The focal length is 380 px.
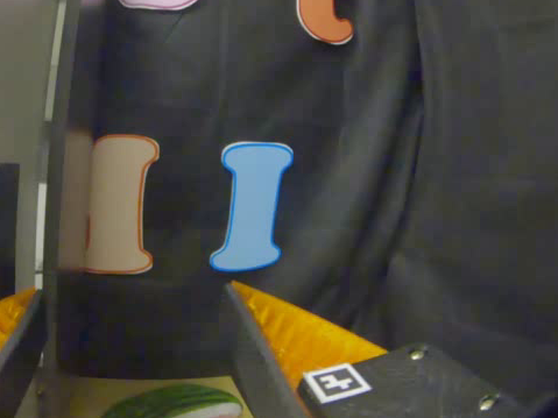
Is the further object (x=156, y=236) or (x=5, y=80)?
(x=156, y=236)

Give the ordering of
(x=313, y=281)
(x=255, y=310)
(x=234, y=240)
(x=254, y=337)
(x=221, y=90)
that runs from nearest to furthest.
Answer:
(x=254, y=337) < (x=255, y=310) < (x=221, y=90) < (x=234, y=240) < (x=313, y=281)

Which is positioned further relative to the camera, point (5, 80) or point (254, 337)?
point (5, 80)

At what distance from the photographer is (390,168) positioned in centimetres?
91.1

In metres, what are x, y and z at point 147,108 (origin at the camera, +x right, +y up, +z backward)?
(-0.245, 0.215, -0.647)

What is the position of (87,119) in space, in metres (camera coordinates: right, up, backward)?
(-0.274, 0.146, -0.472)

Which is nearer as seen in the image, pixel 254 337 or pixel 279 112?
pixel 254 337

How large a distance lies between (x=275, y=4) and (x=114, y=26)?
368mm

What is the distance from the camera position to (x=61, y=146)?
0.293 meters

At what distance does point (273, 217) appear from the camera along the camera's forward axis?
0.812 m

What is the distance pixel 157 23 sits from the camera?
617 mm

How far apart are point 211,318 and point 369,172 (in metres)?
0.514

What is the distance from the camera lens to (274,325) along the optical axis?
0.427 ft

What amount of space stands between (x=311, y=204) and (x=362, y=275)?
27.4 centimetres

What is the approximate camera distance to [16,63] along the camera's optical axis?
0.177 meters

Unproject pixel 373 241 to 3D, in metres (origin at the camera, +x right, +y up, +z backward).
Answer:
(0.243, -0.098, -0.931)

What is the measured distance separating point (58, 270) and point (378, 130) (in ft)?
2.506

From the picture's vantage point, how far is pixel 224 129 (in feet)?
2.374

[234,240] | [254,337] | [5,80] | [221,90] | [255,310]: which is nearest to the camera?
[254,337]

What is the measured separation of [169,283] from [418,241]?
60.6 cm

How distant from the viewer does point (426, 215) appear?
0.902 meters

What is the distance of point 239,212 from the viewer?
77.7cm

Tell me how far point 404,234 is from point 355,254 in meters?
0.148
